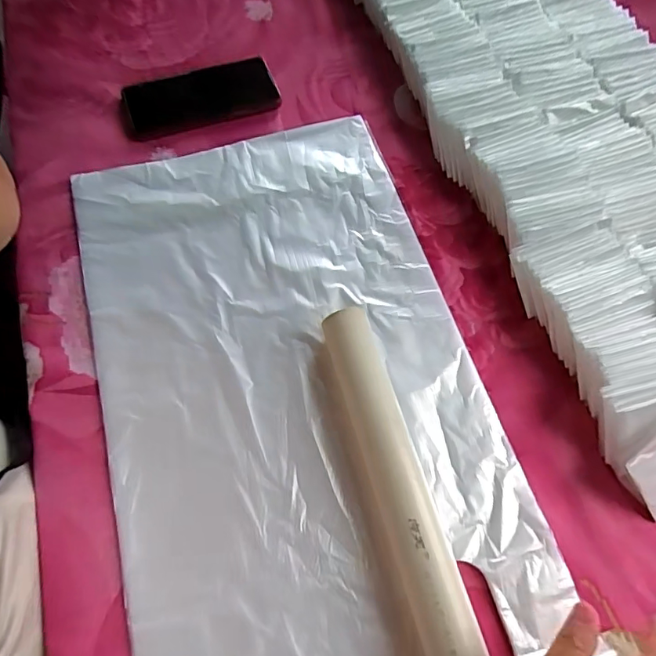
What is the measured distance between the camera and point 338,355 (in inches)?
15.86

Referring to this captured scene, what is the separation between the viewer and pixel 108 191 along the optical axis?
480 millimetres

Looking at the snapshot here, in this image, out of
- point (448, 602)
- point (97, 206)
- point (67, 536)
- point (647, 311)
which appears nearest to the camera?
point (448, 602)

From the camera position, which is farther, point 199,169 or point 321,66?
point 321,66

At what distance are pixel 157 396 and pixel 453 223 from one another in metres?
0.326

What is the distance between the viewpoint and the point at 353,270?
469 mm

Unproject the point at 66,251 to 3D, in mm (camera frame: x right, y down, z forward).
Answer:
(-244, -72, 459)

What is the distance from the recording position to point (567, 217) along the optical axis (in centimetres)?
45.3

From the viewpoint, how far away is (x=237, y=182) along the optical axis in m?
0.501

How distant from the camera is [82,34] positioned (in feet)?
1.853

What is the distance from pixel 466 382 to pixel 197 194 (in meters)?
0.314

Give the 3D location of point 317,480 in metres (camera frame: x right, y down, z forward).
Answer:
(-0.009, 0.121, 0.391)

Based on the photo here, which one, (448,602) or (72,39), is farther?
(72,39)

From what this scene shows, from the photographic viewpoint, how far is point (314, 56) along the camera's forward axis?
1.930 ft

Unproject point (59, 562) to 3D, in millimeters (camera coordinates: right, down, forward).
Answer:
(-196, 171, 361)

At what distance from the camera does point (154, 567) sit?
14.01 inches

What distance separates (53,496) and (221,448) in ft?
0.427

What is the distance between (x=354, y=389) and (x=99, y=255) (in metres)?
0.267

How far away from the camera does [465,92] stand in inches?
20.14

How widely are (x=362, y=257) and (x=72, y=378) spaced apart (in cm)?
27.8

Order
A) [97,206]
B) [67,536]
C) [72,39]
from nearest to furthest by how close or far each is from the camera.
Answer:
[67,536]
[97,206]
[72,39]

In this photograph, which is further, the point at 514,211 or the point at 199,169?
the point at 199,169

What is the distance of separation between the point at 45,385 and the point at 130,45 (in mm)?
401
